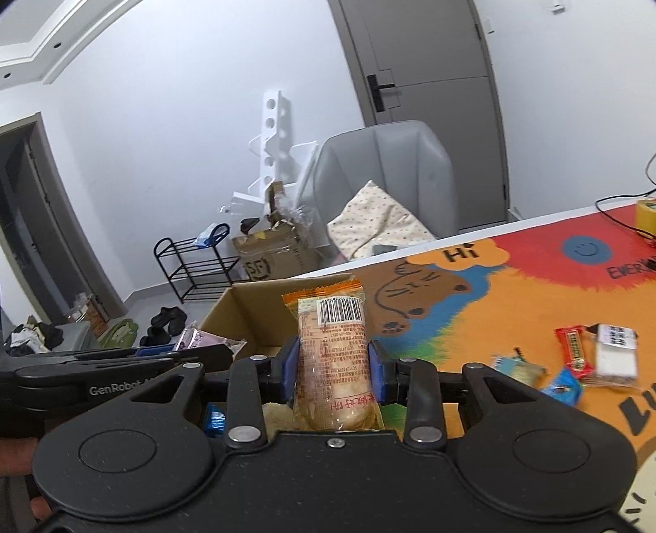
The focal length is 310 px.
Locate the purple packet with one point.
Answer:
(203, 339)

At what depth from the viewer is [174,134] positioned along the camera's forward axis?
180.3cm

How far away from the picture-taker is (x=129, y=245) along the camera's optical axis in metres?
2.267

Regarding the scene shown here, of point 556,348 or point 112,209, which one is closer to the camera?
point 556,348

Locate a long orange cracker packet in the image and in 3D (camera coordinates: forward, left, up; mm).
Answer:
[333,350], at (133, -2, -37)

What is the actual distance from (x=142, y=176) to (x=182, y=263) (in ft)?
2.487

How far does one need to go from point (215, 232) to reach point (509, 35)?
6.865ft

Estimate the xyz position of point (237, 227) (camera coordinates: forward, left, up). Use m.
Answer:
(1.791, 0.539, 0.232)

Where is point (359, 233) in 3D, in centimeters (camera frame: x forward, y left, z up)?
(101.0, -10.4, 10.8)

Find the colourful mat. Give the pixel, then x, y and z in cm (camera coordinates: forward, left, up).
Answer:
(514, 296), at (35.1, -24.2, -3.8)

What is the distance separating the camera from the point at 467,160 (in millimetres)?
1777

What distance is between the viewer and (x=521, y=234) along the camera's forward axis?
464 millimetres

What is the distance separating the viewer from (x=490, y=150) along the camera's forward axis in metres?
1.725

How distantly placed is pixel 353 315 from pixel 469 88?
198.9cm

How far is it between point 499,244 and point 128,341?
249.9 centimetres

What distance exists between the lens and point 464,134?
1698 mm

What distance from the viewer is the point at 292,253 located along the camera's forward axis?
181.2cm

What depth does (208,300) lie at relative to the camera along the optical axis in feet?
7.102

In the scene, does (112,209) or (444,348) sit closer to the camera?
(444,348)
